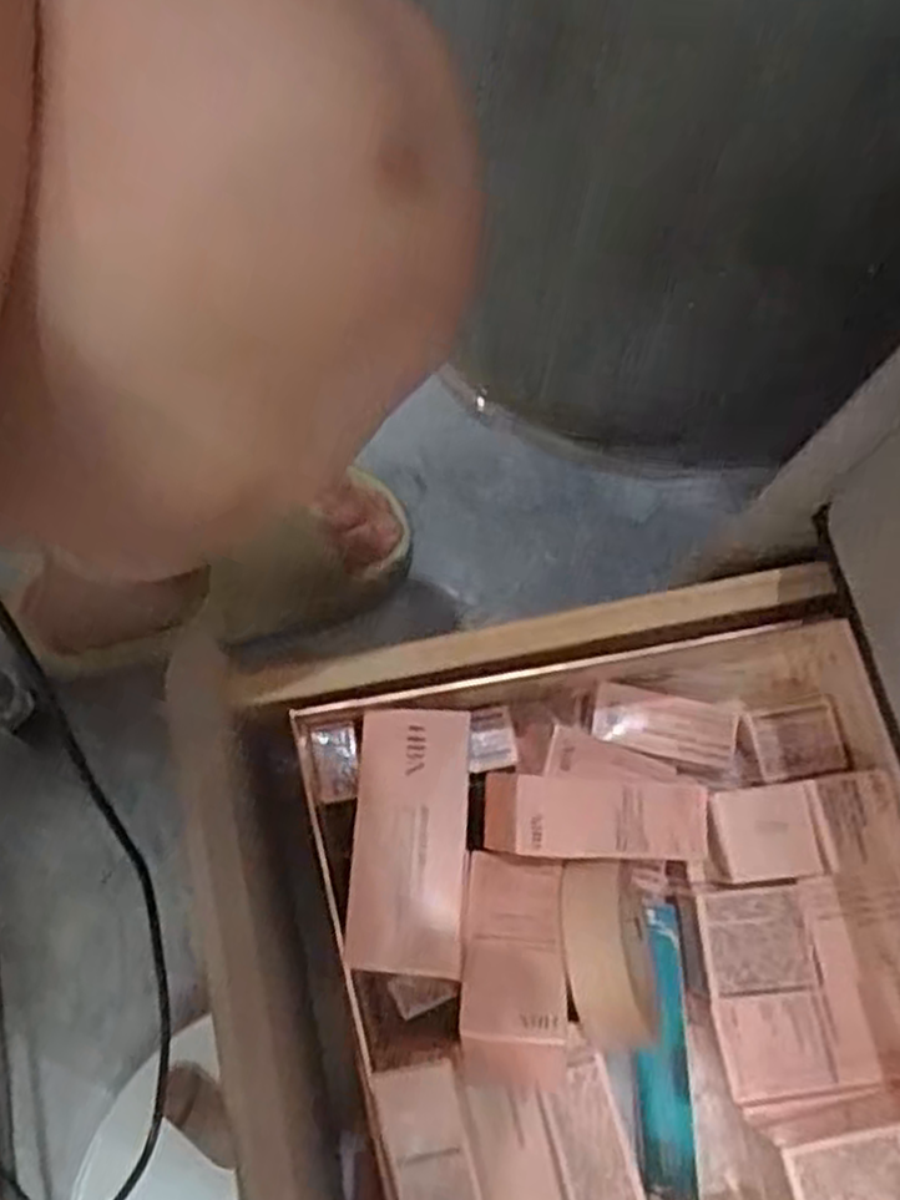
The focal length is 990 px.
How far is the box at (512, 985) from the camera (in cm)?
41.7
